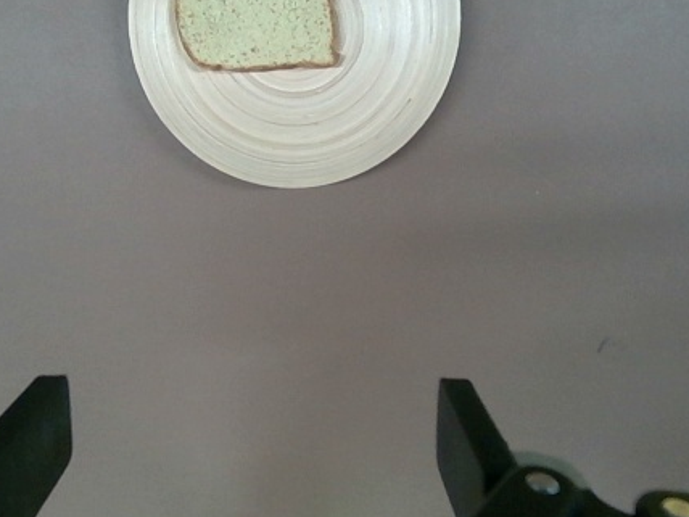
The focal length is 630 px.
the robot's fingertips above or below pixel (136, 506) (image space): Above.
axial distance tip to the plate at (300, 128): 44.2 centimetres.
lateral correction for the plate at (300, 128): Right.
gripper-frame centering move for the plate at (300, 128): Right 1.6 centimetres, up 7.3 centimetres.
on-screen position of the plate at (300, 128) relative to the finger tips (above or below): Above.
